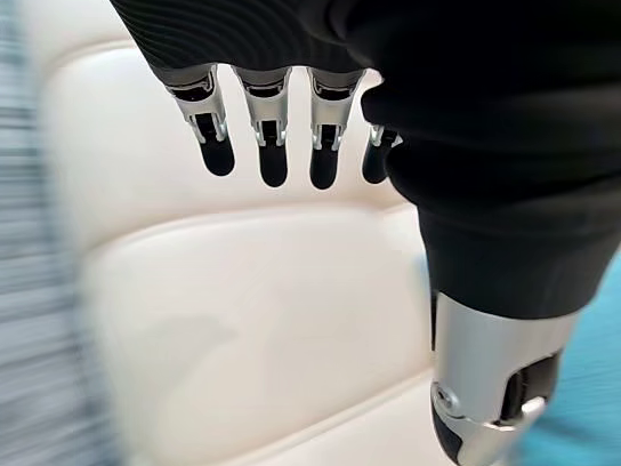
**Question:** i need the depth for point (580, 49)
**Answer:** ~4.3 cm

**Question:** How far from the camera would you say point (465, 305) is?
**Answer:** ~6.4 cm

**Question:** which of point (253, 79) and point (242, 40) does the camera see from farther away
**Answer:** Point (253, 79)

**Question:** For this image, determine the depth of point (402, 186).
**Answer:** ~6.4 cm

